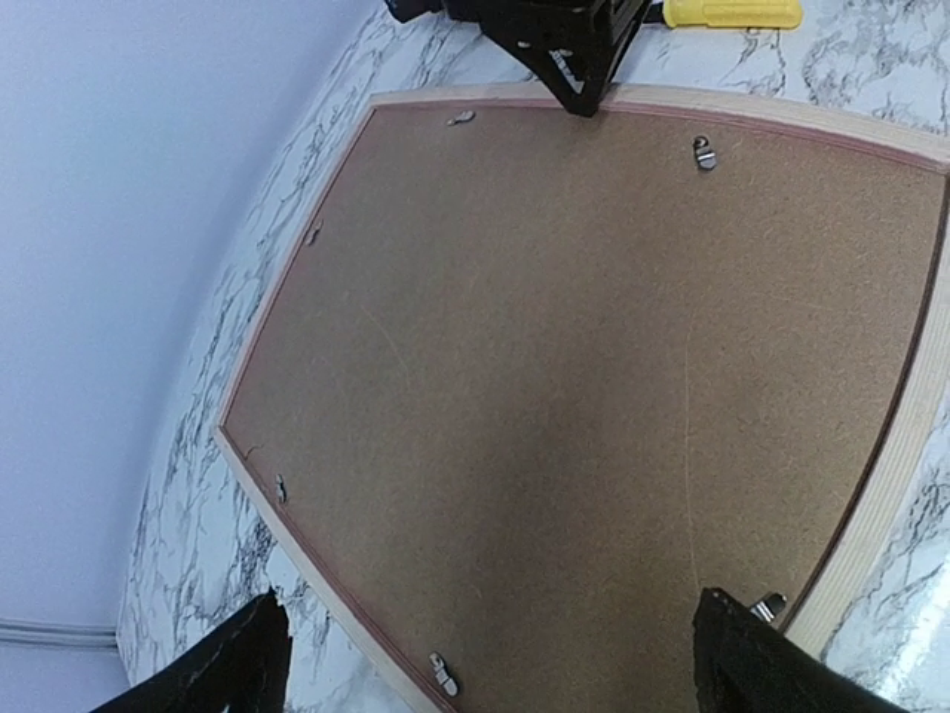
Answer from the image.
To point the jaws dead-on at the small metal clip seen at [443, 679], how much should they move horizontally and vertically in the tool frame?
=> 2.1 cm left, then 13.3 cm down
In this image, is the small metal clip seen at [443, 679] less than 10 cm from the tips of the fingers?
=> no
